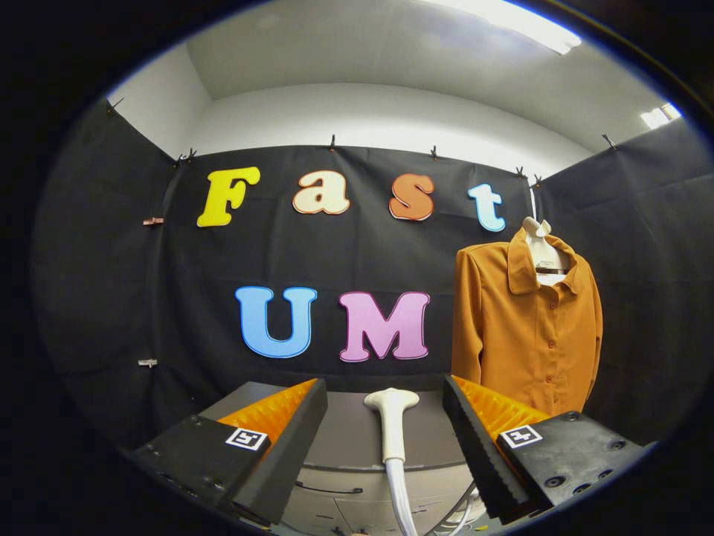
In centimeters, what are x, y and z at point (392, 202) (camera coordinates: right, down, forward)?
(14.1, -31.5, 97.1)

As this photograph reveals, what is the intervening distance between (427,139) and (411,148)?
137mm

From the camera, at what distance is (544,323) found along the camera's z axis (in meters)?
0.377

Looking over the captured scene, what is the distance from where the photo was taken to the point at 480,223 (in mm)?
989

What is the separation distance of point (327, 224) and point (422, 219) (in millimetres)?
386

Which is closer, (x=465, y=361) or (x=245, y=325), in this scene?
(x=465, y=361)

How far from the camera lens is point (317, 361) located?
33.68 inches

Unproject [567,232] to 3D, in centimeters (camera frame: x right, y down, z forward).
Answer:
(102.6, -22.0, 85.5)

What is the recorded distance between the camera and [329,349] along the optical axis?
2.838ft

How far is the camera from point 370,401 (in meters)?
0.440

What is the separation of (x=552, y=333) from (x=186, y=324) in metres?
1.261

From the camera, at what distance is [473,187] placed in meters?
1.017

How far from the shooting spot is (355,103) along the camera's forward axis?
1.108m

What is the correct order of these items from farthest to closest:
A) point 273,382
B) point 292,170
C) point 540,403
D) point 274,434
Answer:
point 292,170 → point 273,382 → point 540,403 → point 274,434

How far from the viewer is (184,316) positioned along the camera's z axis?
2.783ft

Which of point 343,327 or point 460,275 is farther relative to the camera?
point 343,327

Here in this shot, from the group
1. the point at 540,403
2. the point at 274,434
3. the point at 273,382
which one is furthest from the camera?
the point at 273,382

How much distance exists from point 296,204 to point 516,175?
1188mm

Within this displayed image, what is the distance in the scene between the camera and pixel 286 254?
919 mm

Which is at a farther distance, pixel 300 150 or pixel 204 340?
pixel 300 150

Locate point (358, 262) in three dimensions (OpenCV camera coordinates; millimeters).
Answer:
(4, -25, 926)

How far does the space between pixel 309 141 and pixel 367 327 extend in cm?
100.7

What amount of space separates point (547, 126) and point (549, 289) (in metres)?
2.230
